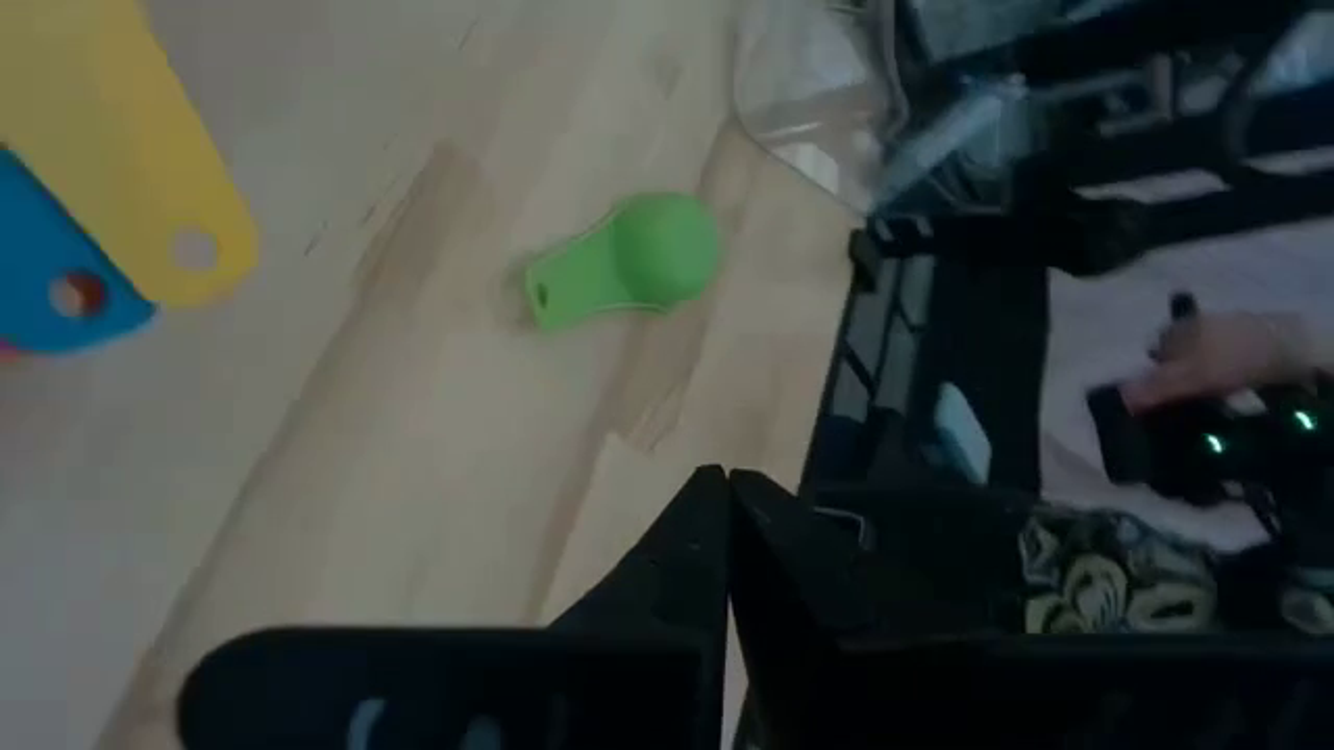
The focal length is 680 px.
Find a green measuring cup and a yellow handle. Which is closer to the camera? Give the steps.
Green measuring cup: pixel (640, 263), depth ≈ 33.4 cm
Yellow handle: pixel (105, 132), depth ≈ 13.2 cm
Compare the depths: 13.2 < 33.4
Answer: yellow handle
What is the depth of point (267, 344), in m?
0.217
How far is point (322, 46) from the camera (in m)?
0.229
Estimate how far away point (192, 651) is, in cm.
20.2
